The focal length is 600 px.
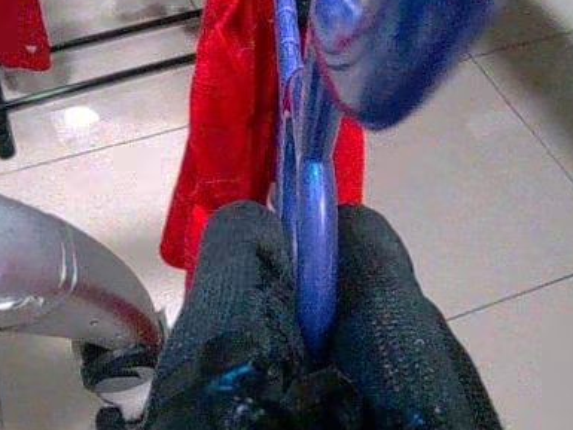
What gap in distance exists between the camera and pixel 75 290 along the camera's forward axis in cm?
46.7

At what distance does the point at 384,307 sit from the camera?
68 millimetres

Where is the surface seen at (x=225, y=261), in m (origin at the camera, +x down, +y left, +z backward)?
(0.006, 0.007, -0.071)

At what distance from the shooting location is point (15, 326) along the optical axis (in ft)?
1.43

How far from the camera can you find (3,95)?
1193 millimetres

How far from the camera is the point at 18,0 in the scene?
3.380 ft

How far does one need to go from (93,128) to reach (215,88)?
3.635 feet

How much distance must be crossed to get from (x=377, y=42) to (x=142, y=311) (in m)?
0.58

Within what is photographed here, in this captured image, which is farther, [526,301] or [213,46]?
[526,301]

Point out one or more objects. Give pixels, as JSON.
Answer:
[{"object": "blue wire", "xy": [313, 226]}]

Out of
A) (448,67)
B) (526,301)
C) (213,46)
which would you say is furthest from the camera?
(526,301)

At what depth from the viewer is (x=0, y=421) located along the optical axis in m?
0.84

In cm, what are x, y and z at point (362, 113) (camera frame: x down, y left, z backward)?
(-1.0, -0.7, -5.8)

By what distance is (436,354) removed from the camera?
0.06m

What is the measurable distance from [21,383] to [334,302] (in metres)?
0.93

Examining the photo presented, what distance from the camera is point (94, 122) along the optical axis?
3.972ft

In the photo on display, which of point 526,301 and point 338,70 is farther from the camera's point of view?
point 526,301

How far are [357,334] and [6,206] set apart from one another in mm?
406
